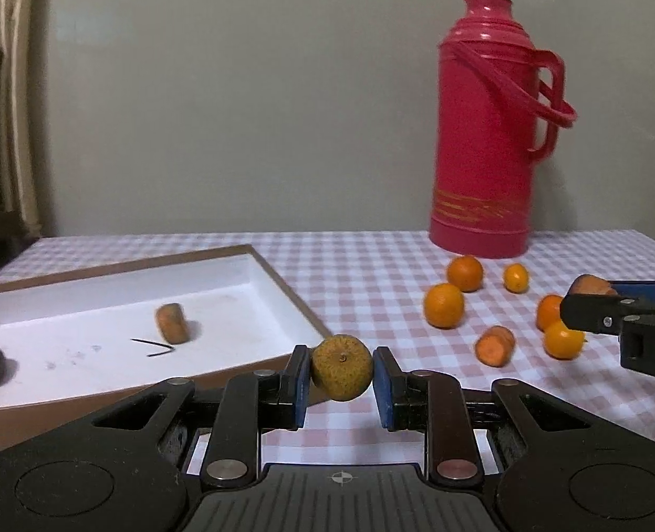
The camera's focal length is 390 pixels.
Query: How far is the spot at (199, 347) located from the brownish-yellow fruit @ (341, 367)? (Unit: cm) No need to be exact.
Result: 21 cm
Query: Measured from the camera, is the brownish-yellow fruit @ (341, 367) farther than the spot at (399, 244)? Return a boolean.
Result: false
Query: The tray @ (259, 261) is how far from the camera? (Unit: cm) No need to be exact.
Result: 39 cm
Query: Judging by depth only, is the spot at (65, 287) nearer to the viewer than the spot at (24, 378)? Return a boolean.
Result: false
